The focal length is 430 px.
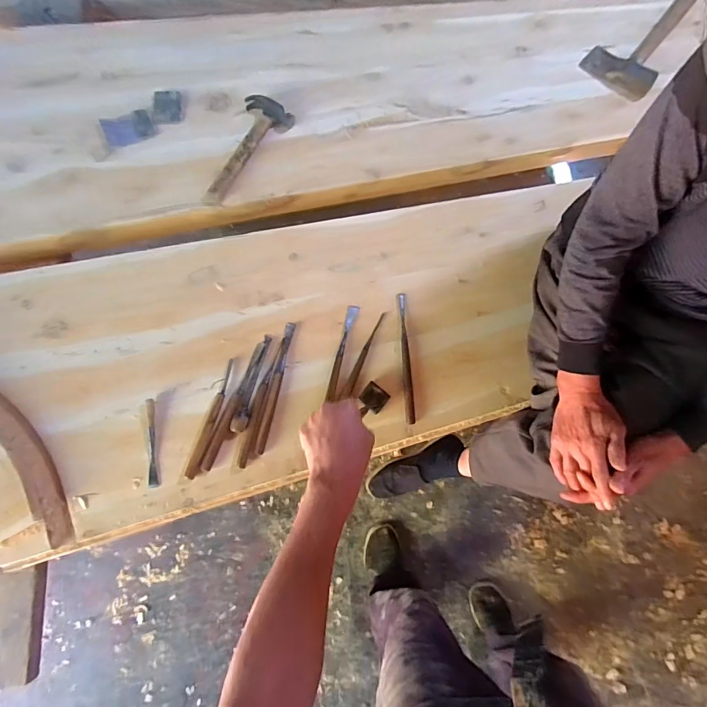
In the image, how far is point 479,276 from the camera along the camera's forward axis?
89.4 cm

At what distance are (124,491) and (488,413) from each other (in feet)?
2.317

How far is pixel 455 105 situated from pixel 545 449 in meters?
0.784

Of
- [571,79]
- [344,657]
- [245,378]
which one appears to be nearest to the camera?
[245,378]

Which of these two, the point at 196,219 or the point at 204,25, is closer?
the point at 196,219

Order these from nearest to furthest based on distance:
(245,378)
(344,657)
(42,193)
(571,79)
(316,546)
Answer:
(316,546) < (245,378) < (42,193) < (571,79) < (344,657)

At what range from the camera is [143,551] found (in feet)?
4.322

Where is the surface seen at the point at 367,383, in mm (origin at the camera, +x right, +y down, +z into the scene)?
(27, 59, 837)

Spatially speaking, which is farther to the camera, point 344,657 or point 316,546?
point 344,657

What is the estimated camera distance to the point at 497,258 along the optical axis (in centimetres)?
90.1

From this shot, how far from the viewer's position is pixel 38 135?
959mm

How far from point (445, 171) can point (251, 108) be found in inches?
17.93

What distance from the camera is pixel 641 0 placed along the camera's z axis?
1072mm

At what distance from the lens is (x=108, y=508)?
79.9cm

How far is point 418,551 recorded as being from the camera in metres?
1.319

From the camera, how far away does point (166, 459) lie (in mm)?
806

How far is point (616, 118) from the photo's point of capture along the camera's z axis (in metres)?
0.954

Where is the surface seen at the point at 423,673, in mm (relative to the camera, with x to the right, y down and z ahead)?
(99, 453, 613)

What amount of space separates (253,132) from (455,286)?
1.815 feet

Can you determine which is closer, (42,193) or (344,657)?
(42,193)

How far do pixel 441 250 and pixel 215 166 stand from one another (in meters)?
0.514

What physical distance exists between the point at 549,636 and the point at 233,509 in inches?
43.43

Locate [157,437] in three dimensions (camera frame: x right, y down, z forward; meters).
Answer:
(-0.369, 0.158, 0.812)
